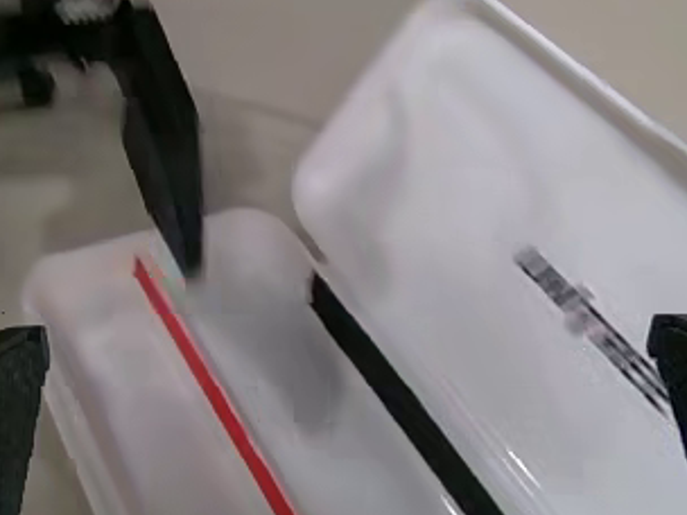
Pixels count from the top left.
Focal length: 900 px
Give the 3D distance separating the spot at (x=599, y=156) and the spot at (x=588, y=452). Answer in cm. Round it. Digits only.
7
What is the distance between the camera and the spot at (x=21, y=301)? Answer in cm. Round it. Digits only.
26
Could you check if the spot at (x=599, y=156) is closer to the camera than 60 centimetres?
Yes
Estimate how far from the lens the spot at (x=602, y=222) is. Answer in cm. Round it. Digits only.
22
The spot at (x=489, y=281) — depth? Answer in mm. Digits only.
237
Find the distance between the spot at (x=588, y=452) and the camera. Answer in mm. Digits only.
211
